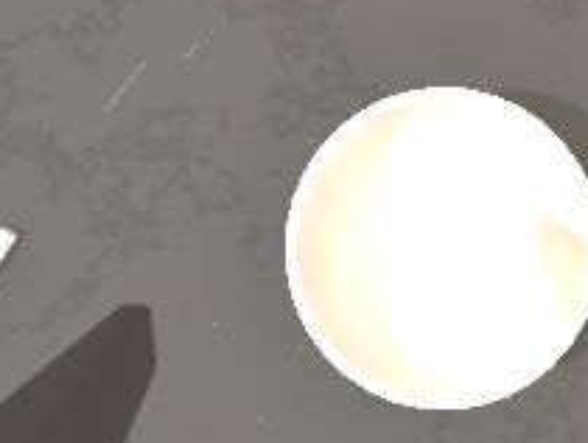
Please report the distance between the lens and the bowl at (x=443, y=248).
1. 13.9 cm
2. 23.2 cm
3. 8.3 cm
2
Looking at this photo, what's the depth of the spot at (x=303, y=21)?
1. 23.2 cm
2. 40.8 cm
1
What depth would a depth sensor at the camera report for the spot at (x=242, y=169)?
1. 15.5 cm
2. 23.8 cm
2
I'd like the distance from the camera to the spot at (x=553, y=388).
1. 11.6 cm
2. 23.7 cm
2
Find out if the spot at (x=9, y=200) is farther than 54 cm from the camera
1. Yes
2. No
2
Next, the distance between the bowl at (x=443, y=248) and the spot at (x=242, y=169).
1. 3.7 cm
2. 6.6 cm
2
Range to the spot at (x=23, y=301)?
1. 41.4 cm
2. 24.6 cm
2
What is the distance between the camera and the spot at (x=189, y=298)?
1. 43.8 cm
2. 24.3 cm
2
